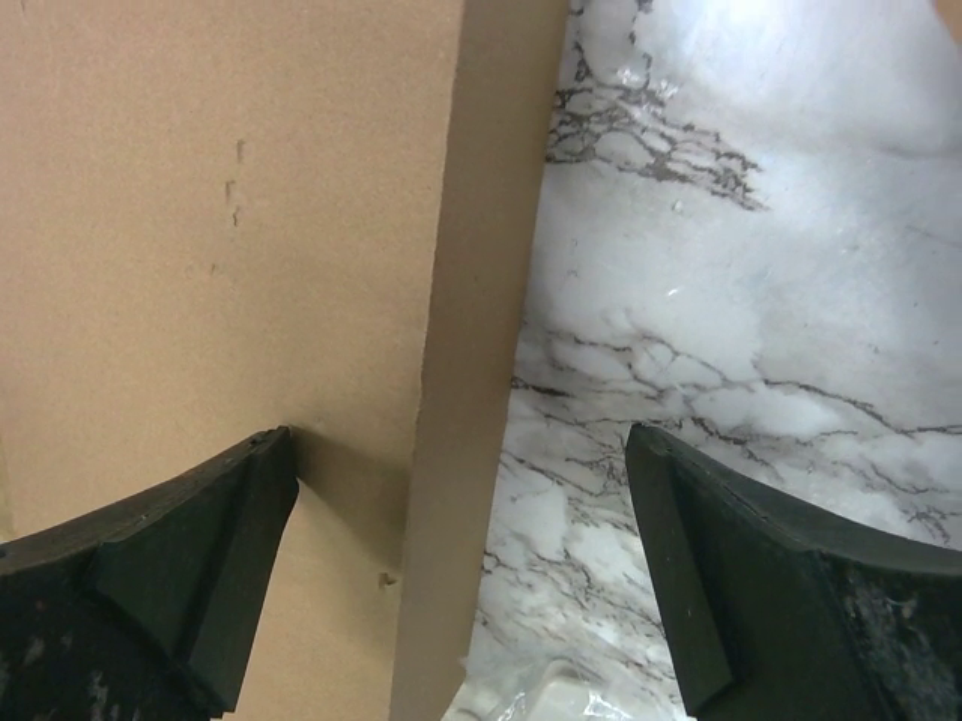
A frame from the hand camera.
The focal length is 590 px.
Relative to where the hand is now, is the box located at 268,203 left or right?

left

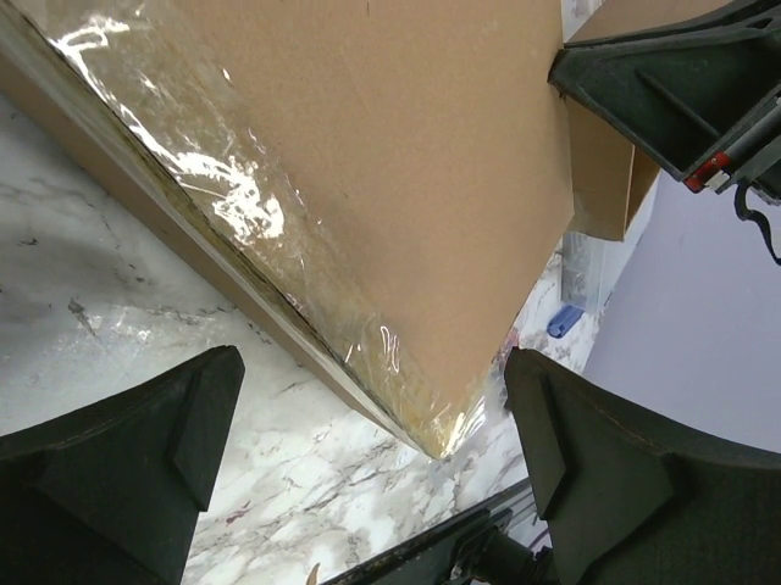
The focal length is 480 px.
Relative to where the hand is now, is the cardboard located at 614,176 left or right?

right

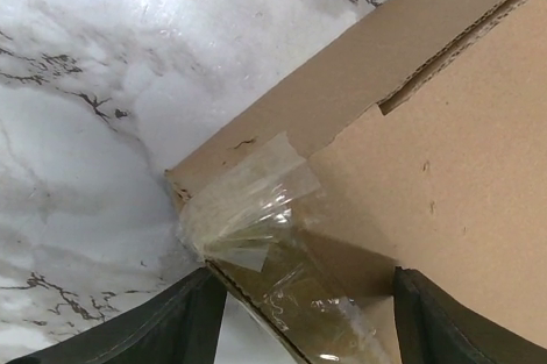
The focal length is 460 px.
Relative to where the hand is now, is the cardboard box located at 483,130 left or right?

right

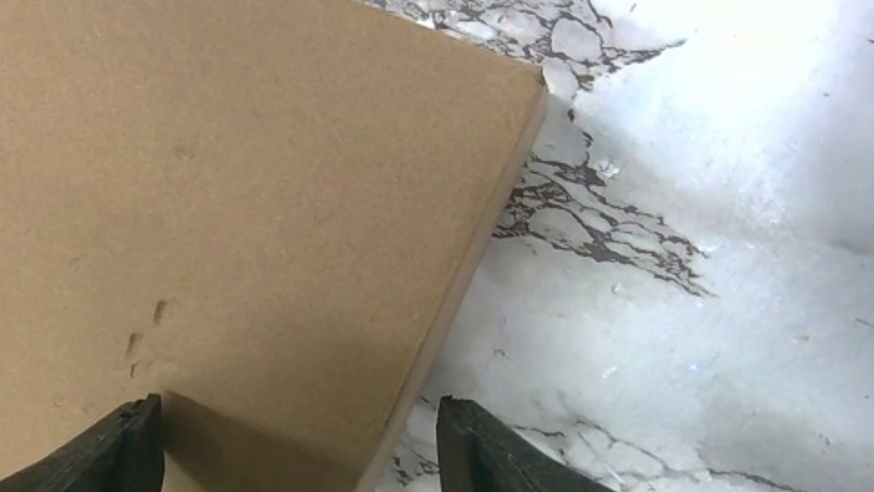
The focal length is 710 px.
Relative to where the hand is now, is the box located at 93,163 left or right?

left

